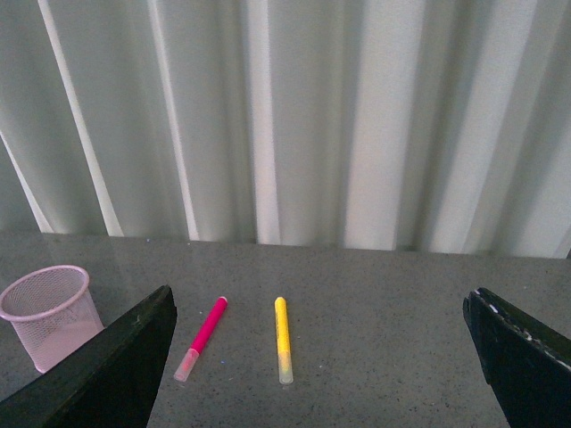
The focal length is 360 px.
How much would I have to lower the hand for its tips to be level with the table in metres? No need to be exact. ~0.29 m
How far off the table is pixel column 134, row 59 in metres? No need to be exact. ~0.31 m
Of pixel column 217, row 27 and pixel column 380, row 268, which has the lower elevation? pixel column 380, row 268
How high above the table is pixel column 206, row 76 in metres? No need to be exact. ~0.29 m
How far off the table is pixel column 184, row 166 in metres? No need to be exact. ~0.15 m
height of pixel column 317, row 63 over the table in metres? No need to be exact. ~0.30 m
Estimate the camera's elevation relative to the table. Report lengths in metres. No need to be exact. ~0.35 m
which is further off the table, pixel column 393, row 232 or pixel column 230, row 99 pixel column 230, row 99
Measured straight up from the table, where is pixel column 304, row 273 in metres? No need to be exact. ~0.00 m
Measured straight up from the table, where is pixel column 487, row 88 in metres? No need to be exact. ~0.27 m
